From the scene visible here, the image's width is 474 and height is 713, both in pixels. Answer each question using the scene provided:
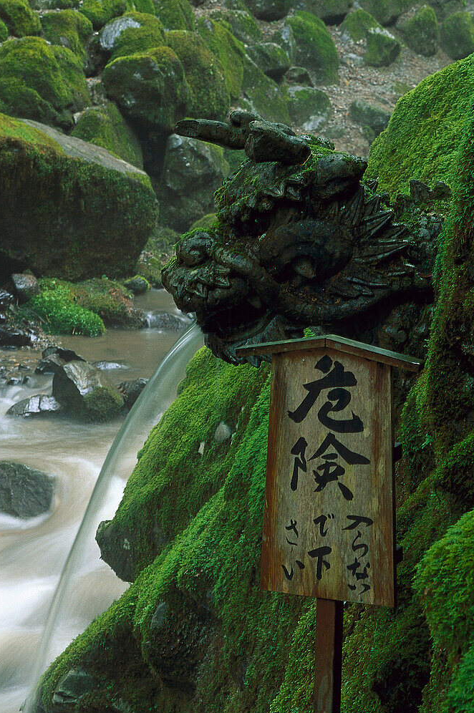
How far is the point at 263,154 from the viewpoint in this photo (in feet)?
8.31

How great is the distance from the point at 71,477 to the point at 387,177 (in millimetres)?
5622

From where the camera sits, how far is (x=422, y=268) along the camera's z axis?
2.57 m

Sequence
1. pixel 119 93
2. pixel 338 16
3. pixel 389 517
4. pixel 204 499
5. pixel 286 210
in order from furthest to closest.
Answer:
pixel 338 16
pixel 119 93
pixel 204 499
pixel 286 210
pixel 389 517

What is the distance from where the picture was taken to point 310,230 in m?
2.46

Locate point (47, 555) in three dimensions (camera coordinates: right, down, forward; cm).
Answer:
(-207, 219, 682)

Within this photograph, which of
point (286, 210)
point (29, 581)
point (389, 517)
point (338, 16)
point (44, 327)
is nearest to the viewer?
point (389, 517)

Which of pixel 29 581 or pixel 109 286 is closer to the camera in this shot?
pixel 29 581

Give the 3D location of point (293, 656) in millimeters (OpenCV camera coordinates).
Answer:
(227, 1198, 2469)

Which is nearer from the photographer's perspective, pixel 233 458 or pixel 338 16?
pixel 233 458

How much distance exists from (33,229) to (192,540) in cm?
1069

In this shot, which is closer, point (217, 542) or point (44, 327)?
point (217, 542)

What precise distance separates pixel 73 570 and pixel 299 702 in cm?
358

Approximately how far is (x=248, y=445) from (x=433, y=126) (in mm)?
2624

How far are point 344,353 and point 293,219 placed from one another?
95 cm

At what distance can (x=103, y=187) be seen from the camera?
43.7 feet

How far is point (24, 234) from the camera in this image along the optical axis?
12.9 metres

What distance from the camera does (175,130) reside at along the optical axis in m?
2.70

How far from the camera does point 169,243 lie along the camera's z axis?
681 inches

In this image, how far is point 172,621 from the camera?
3372mm

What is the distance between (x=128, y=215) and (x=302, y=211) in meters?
12.2

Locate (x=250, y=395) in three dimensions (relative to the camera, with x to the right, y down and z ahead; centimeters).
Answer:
(9, 26, 409)

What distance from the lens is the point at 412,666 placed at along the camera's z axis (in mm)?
1810
